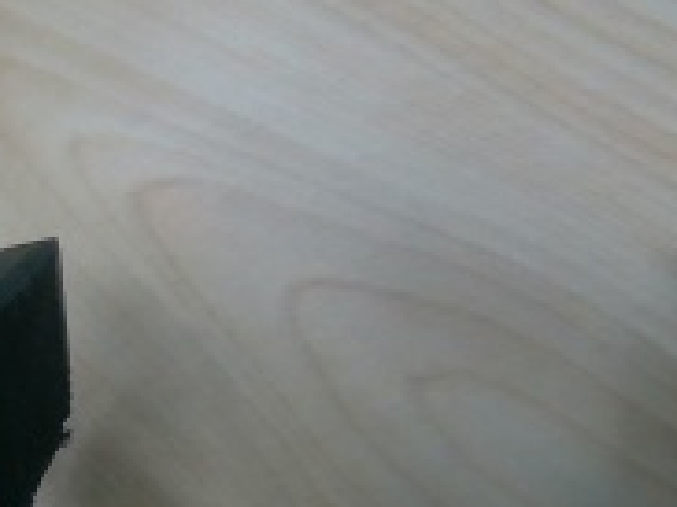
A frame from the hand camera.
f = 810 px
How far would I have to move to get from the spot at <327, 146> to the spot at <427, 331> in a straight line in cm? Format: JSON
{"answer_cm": 3.4}

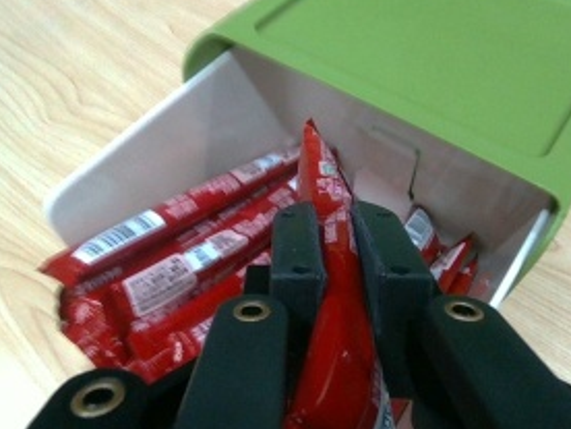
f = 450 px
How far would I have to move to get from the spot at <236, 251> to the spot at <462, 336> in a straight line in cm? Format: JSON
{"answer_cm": 12.2}

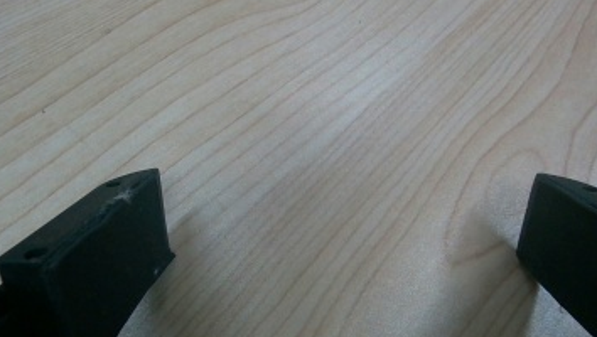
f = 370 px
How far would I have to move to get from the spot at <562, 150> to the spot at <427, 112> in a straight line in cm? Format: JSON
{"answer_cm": 4.1}

